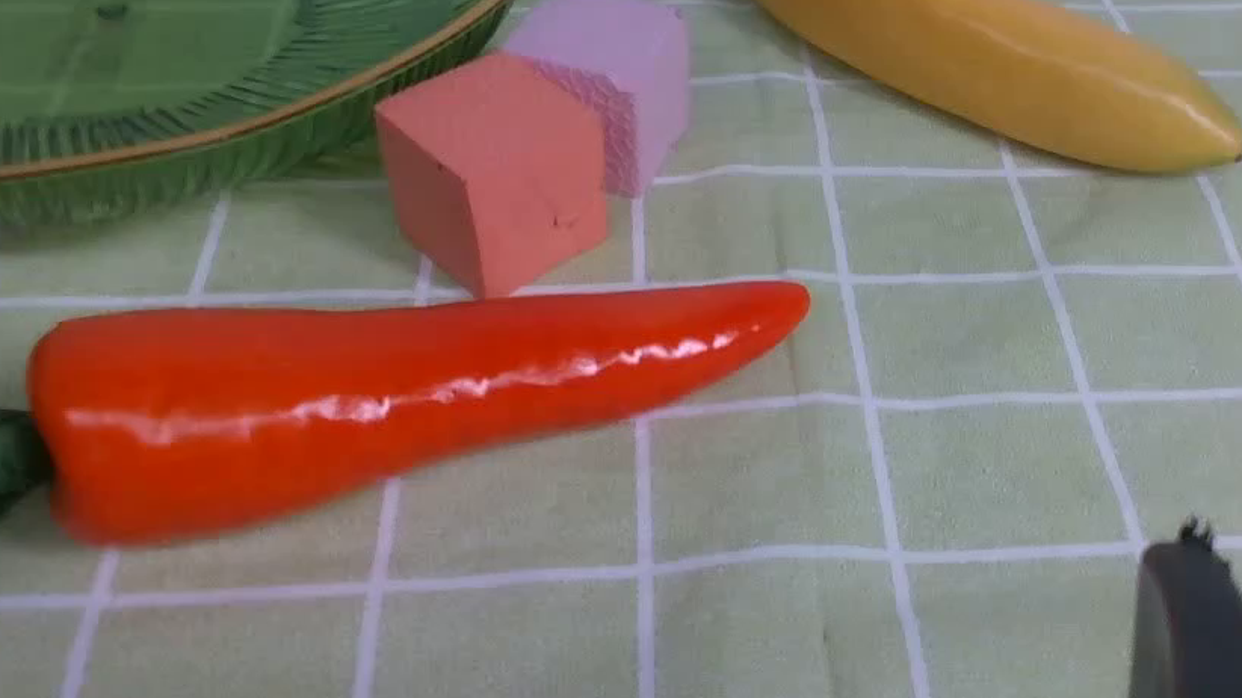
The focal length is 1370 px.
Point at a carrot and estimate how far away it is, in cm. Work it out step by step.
Location: (221, 416)
Endpoints: (40, 434), (700, 387)
Apparent span = √((700 − 40)² + (434 − 387)²) = 662 px
Real span ≈ 11.6 cm
Distance from the camera = focal length × real span ÷ apparent span = 1370 × 11.6 ÷ 662 = 24.0 cm
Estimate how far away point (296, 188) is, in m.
0.33
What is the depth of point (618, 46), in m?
0.32
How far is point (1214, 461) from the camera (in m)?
0.27
